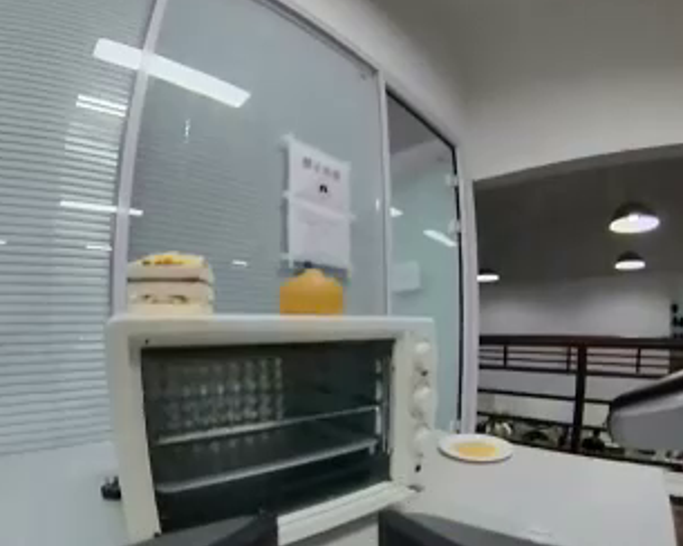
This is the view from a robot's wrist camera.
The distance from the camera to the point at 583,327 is 5.1 m.
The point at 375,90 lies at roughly 1.7 m from the camera.
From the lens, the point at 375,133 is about 1.6 m away.
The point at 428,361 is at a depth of 0.4 m.
